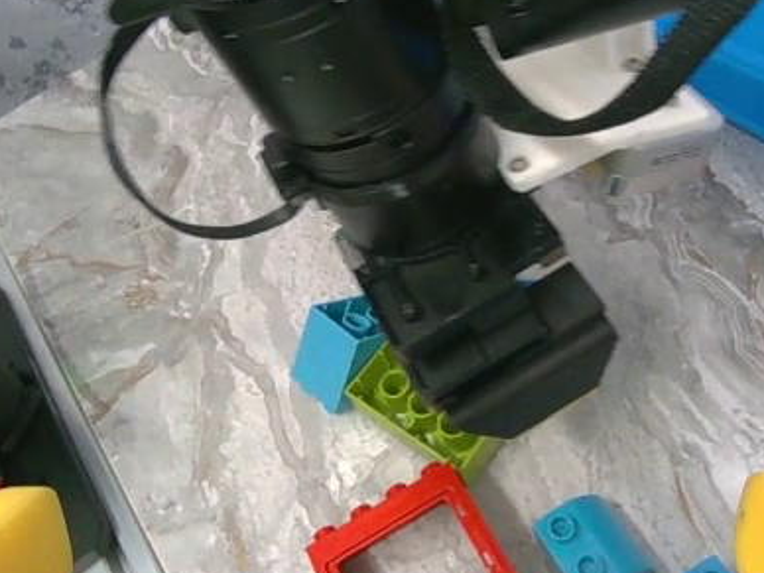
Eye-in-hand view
Q: With pixel x growing to the right, is the gripper's x-coordinate smaller or larger than the light blue brick located at (601, 560)'s in the camera image?
A: smaller B: larger
A: A
Q: Because of the light blue brick located at (601, 560), which side of the frame is the risky lane, left or right?
A: left B: right
A: B
